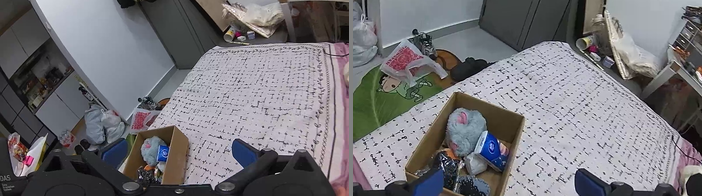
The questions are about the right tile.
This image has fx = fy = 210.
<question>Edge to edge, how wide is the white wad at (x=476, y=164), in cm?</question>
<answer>3.8 cm, roughly.</answer>
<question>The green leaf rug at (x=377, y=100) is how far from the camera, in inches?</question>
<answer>39.0 in, roughly.</answer>
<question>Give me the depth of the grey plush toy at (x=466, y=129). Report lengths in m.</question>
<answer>It's 0.395 m away.</answer>
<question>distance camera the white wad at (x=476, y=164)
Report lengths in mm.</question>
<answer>It's about 395 mm away.</answer>
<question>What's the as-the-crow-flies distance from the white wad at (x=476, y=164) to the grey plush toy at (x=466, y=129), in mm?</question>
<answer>Estimated: 69 mm.</answer>
